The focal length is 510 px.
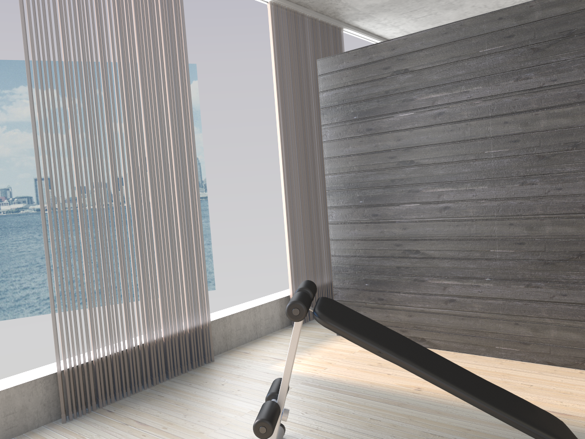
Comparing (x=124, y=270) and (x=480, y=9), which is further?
(x=480, y=9)

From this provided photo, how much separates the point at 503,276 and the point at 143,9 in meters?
2.82

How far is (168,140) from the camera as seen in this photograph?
10.9 feet

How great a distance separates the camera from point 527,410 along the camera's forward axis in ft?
6.60

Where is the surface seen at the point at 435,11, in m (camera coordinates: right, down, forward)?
(1.37, -1.99, 4.84)

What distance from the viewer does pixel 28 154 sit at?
1148 inches

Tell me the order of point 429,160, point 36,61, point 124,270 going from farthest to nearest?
1. point 36,61
2. point 429,160
3. point 124,270

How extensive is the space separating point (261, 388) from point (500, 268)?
64.9 inches

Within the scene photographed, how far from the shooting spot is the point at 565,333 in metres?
2.97

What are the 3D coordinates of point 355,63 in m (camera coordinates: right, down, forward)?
(0.45, -1.13, 3.67)

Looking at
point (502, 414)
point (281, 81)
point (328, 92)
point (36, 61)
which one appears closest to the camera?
point (502, 414)

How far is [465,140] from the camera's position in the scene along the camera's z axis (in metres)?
3.22

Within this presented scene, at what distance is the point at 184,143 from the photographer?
3.43 m

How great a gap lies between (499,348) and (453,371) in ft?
4.46

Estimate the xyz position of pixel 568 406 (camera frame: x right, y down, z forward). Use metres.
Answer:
(1.36, 0.92, 2.49)

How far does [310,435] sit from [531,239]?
1.75 meters

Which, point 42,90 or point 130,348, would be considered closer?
point 42,90

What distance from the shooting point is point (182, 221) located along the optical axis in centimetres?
340

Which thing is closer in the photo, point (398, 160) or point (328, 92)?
point (398, 160)

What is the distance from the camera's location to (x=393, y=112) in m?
3.52

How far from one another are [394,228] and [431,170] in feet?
1.62

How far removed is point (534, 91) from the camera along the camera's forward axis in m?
2.95

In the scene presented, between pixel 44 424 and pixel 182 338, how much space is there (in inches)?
37.1
